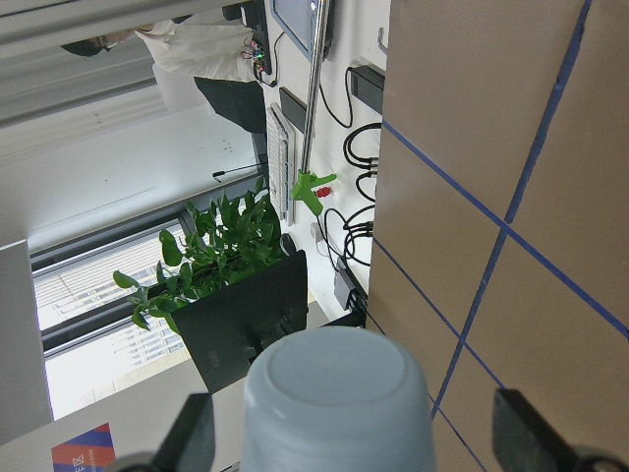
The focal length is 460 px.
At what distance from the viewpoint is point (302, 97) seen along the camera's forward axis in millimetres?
1063

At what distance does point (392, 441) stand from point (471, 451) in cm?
77.8

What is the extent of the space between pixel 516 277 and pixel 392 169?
0.238m

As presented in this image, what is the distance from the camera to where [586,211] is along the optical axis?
397mm

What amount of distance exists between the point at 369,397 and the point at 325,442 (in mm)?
17

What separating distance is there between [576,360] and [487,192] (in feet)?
0.652

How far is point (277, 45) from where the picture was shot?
1.075 meters

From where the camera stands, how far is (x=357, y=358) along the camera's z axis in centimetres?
13.9

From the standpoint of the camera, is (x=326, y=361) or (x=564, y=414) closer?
(x=326, y=361)

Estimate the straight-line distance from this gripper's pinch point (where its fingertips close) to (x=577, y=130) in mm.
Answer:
329

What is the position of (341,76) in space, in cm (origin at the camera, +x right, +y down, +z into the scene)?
(4.7, -29.9, 85.5)

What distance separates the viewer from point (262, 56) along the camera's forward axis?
45.34 inches

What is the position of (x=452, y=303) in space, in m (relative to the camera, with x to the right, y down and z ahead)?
(0.196, 0.097, 0.659)

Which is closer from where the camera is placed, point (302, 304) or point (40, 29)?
point (40, 29)

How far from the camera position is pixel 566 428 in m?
0.534

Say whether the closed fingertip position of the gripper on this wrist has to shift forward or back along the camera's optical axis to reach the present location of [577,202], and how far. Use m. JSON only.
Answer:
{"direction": "forward", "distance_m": 0.241}

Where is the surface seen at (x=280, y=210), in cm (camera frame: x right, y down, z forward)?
(-12.1, -8.4, 153.2)

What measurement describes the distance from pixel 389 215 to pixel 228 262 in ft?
8.148

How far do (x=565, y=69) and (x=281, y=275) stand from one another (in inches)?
30.24

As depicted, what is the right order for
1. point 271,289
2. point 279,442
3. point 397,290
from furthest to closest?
point 271,289 > point 397,290 > point 279,442

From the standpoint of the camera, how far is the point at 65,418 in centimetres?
245.9

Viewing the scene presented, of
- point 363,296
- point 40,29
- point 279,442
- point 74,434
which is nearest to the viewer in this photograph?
point 279,442

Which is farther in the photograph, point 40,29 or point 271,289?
point 271,289

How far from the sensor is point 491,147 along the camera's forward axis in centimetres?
47.1

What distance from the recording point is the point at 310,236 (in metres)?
1.418

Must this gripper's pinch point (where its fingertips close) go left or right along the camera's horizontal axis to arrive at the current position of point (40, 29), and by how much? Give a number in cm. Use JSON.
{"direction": "left", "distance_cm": 22.7}

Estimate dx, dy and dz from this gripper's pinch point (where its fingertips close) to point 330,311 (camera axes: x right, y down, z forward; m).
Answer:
(0.036, 0.194, 1.373)
